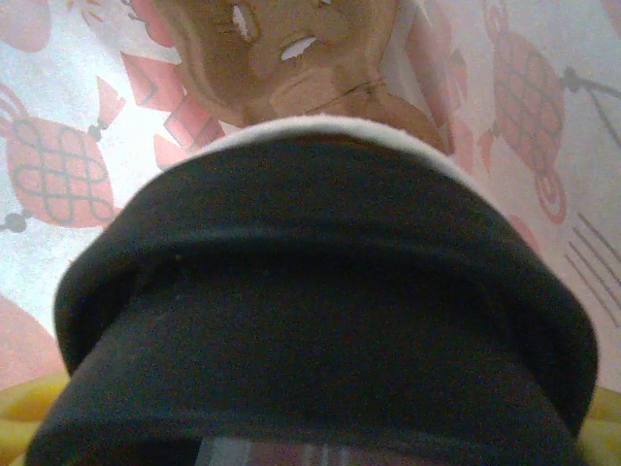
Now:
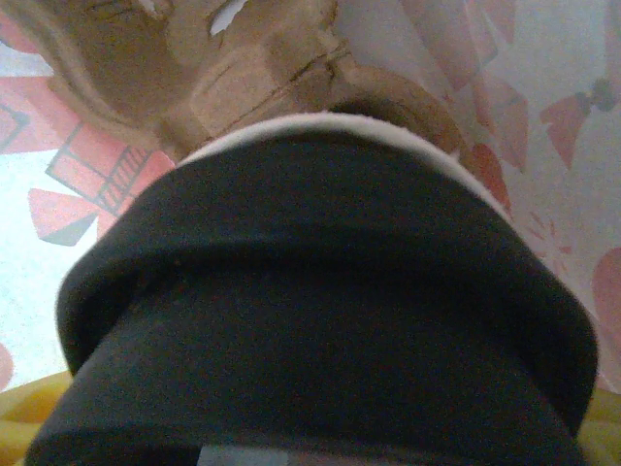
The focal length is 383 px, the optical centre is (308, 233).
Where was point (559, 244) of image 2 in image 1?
[534, 229]
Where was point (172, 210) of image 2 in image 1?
on the gripper
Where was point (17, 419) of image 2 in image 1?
on the gripper
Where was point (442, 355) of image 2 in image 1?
on the gripper
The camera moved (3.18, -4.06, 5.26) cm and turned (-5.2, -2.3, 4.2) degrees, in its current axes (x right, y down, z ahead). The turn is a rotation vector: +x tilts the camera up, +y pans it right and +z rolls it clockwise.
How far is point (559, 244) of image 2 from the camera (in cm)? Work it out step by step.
In image 1: (534, 229)
Lens distortion: small
With the camera's turn undone = (534, 229) rotated by (5.2, 2.3, -4.2) degrees = (555, 176)
Disparity in y = 176 - 244 = -68 px
Pixels from centre = 176 - 233 = -57 px
Depth = (focal length · move down - pixels from centre · move ahead) / disparity = (383 · (-4.06) - (-57) · 5.26) / (-68) = (-1554.98 - (-299.82)) / (-68) = -1255.16 / (-68) = 18.5 cm
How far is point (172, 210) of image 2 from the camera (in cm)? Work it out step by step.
In image 1: it moves with the camera, so can't triangulate
Depth by eye ≈ 6.5 cm
